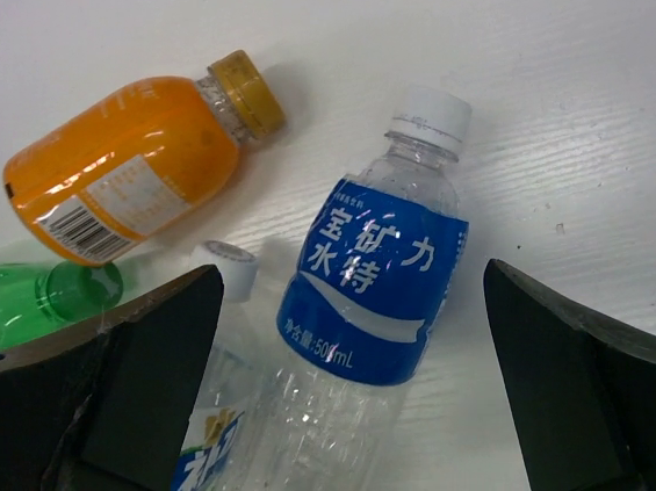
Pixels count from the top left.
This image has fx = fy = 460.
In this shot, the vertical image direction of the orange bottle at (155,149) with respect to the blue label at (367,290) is up.
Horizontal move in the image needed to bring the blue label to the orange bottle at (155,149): left.
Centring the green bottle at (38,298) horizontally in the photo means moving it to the right.
